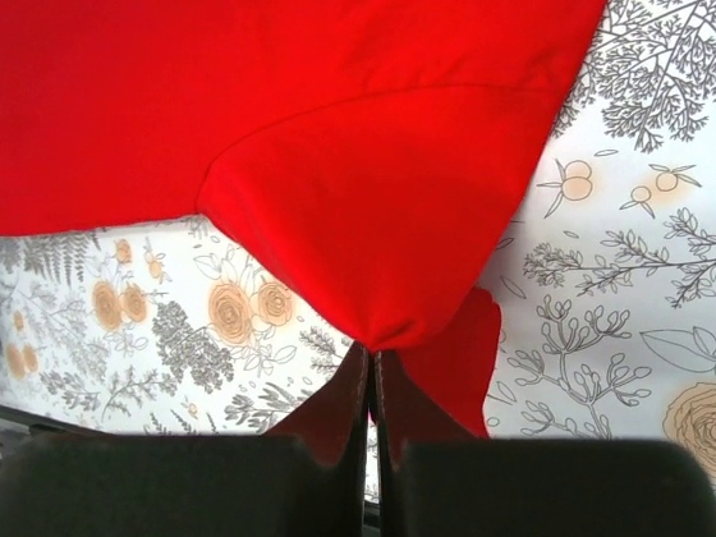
Question: I'd like the distance from the camera to the point at column 533, row 295.
Answer: 20.5 cm

Question: does the point at column 425, row 174 sit further than 30 cm away from the lens
(Y/N)
Answer: N

Question: Can you tell how far the point at column 551, row 267 is from the camera?
Answer: 19.9 cm

